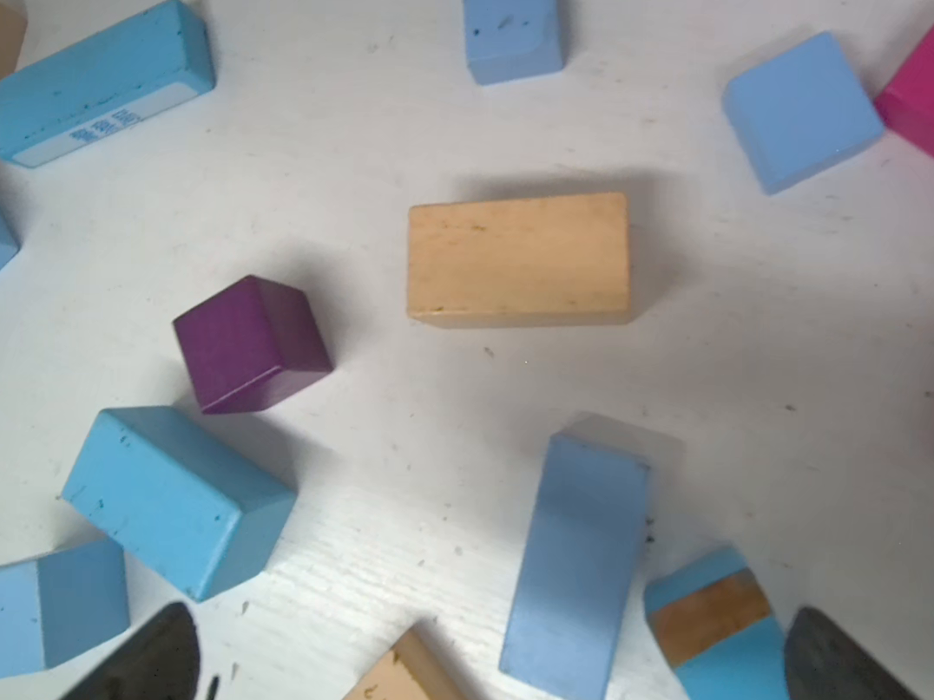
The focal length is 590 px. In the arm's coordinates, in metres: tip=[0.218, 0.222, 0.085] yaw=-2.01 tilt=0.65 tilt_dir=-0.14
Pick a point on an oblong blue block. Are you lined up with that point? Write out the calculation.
Oblong blue block: at (575, 566)
Going straight down, the gripper lands at: (551, 549)
Offset right in the image ≈ 0.006 m
Offset up in the image ≈ -0.004 m
Image right, in the arm's axes = (cos(yaw), sin(yaw)) = (cos(-2.01), sin(-2.01)) = (-0.425, -0.905)
Image up, in the arm's axes = (-sin(yaw), cos(yaw)) = (0.905, -0.425)
Move = offset right × image right + offset up × image up = 0.006 × (-0.425, -0.905) + (-0.004) × (0.905, -0.425) = (-0.006, -0.004) m
New position = tip + move = (0.218, 0.222) + (-0.006, -0.004) = (0.212, 0.218) m
Distance to move = √((-0.006)² + (-0.004)²) = 0.007 m
Lined up (within 0.02 m)? 0.007 < 0.02, so yes
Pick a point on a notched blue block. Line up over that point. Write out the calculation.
Notched blue block: at (727, 675)
Going straight down, the gripper lands at: (551, 549)
Offset right in the image ≈ 0.044 m
Offset up in the image ≈ -0.025 m
Image right, in the arm's axes = (cos(yaw), sin(yaw)) = (cos(-2.01), sin(-2.01)) = (-0.425, -0.905)
Image up, in the arm's axes = (-sin(yaw), cos(yaw)) = (0.905, -0.425)
Move = offset right × image right + offset up × image up = 0.044 × (-0.425, -0.905) + (-0.025) × (0.905, -0.425) = (-0.041, -0.029) m
New position = tip + move = (0.218, 0.222) + (-0.041, -0.029) = (0.177, 0.193) m
Distance to move = √((-0.041)² + (-0.029)²) = 0.050 m
Already lined up (within 0.02 m)? 0.050 ≥ 0.02, so no
